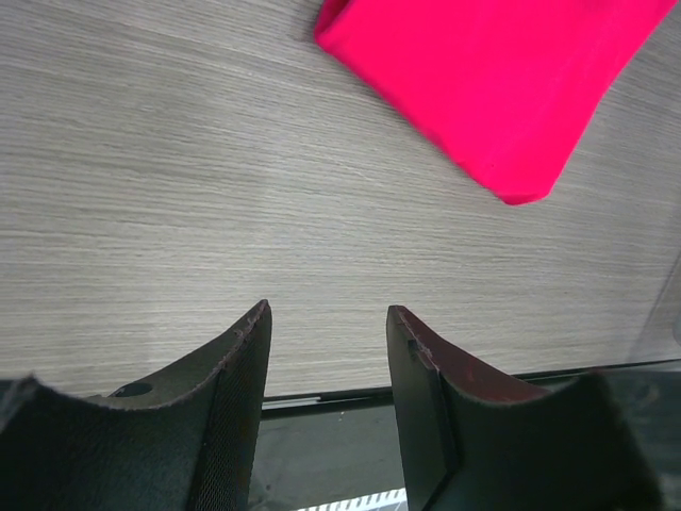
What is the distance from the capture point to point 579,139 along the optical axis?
335mm

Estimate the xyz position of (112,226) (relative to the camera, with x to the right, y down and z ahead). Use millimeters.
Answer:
(-128, -18, 232)

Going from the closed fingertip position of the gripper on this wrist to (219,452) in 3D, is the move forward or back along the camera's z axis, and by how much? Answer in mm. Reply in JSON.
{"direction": "back", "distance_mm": 72}

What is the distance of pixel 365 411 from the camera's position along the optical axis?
1.188 feet

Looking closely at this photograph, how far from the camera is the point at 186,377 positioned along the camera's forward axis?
0.080m

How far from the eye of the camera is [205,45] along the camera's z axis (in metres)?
0.220

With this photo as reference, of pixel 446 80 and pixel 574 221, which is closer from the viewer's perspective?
pixel 446 80

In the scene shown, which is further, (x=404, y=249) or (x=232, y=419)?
(x=404, y=249)

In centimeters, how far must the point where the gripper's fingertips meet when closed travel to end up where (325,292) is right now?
15.4

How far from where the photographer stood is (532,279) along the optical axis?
1.275 ft

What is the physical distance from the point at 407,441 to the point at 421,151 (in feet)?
0.746

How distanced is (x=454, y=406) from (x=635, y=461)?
35 mm

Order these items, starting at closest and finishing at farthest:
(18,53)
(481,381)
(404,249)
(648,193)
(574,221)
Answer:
(481,381), (18,53), (404,249), (574,221), (648,193)

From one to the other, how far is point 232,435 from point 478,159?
268mm

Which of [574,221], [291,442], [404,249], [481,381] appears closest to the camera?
[481,381]

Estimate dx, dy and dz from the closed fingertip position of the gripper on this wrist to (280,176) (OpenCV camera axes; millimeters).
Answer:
(-35, -69, 111)

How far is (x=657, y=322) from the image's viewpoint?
1.669 feet

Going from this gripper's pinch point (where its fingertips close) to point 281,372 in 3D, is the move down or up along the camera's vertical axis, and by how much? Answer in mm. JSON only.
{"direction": "down", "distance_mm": 67}

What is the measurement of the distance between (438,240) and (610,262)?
0.225m

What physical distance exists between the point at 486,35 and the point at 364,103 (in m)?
0.092

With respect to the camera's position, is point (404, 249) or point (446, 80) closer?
point (446, 80)

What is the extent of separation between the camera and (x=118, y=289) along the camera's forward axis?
0.805 ft

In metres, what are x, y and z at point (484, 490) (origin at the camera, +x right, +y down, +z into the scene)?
(0.021, 0.034, 0.061)

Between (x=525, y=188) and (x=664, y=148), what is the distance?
0.618ft

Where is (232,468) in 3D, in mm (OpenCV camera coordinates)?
(-23, 44, 86)

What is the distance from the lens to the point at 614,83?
34.4 centimetres

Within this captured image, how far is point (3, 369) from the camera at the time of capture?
0.236 meters
